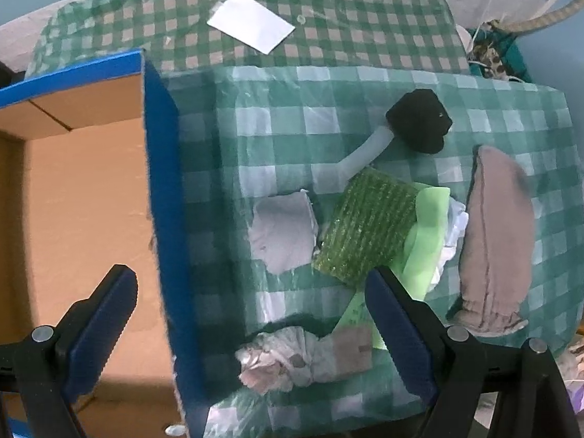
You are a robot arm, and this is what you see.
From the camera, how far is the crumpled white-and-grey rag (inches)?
8.9 in
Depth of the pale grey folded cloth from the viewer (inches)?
10.0 in
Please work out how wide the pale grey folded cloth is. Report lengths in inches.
2.5 in
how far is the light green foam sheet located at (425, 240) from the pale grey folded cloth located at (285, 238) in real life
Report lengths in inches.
4.9 in
